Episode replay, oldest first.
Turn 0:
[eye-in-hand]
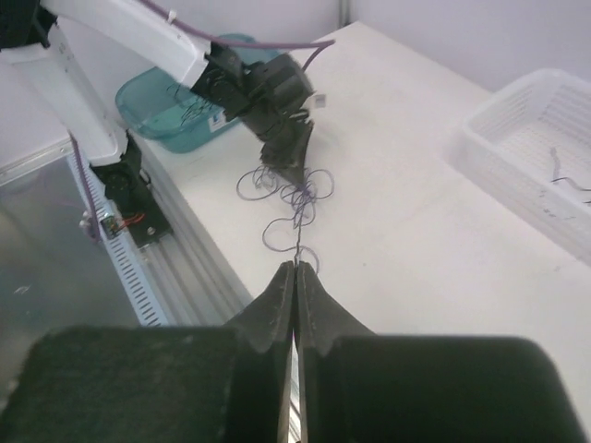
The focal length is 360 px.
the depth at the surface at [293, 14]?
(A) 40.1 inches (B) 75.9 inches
A
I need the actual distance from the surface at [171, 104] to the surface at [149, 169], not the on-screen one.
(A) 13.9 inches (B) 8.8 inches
B
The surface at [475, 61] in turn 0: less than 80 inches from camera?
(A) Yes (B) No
A
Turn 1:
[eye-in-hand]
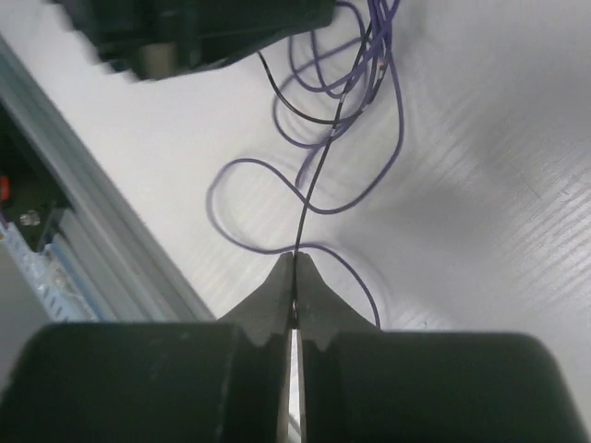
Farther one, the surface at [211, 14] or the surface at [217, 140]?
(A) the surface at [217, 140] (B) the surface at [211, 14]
A
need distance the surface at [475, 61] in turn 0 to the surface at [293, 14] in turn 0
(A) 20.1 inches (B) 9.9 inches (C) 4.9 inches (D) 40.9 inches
A
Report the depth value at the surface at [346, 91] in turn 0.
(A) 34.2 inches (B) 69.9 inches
A
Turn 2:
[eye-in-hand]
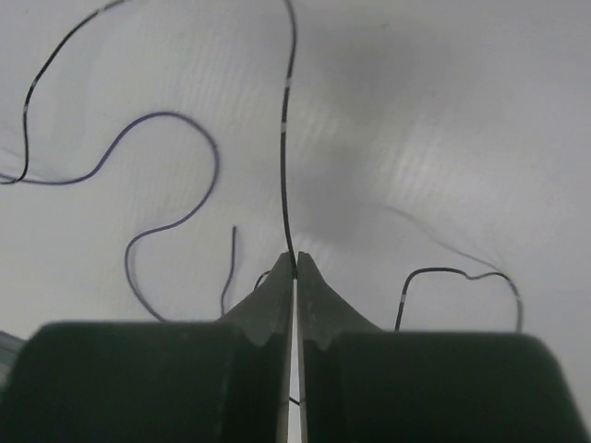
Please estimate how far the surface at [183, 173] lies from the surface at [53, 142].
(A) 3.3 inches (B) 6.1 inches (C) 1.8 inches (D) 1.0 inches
A
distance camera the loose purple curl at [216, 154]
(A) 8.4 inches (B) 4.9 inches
A
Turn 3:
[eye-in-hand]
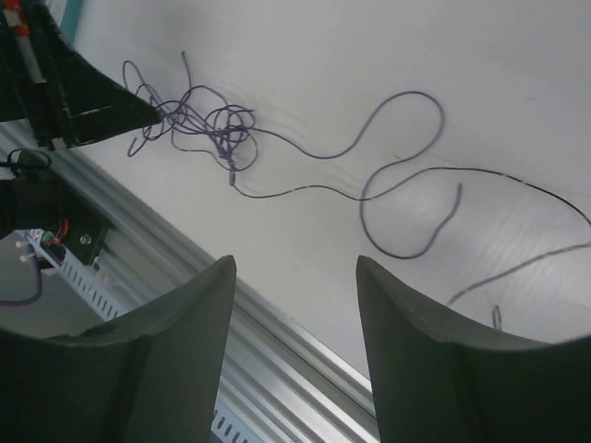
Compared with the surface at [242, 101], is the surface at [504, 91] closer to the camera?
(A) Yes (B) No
A
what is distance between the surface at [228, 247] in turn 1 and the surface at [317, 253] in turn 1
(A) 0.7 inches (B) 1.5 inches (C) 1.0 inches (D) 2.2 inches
D
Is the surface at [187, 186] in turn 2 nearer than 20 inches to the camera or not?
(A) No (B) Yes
B
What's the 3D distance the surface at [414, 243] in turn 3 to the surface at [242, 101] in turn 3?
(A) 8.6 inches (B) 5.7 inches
A
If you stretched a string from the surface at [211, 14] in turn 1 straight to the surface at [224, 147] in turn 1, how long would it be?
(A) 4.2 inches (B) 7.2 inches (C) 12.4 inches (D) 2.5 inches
A
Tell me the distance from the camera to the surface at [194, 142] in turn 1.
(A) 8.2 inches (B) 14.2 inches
A
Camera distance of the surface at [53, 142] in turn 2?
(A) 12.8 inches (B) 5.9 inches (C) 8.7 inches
C
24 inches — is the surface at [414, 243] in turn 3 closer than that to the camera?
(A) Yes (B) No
A
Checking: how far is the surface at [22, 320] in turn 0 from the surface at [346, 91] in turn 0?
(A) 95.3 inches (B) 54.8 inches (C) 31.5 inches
C
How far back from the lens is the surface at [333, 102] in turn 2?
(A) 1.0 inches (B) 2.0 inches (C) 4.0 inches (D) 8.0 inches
D
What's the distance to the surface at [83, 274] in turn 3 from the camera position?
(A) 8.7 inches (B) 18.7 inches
B
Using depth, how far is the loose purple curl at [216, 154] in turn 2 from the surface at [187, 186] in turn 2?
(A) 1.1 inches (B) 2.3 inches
A
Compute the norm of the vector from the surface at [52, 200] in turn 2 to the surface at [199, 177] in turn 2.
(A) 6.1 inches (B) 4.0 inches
B
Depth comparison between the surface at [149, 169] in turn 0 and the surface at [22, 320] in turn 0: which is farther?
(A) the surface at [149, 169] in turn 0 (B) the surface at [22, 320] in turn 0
A
